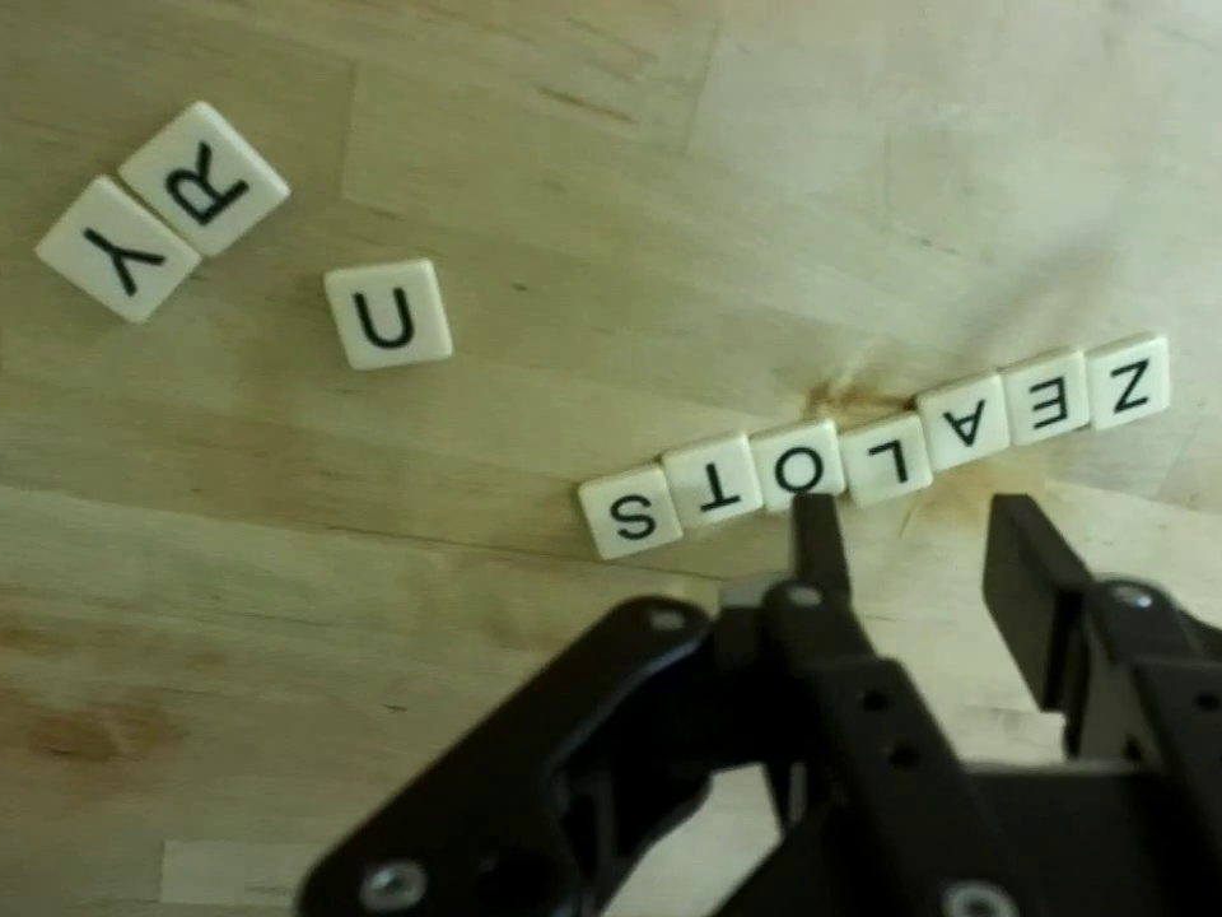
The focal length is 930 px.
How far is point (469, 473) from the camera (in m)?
0.193
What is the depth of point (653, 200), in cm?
17.3
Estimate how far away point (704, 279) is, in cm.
18.2
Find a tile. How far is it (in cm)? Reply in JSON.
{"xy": [199, 173], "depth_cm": 15.3}
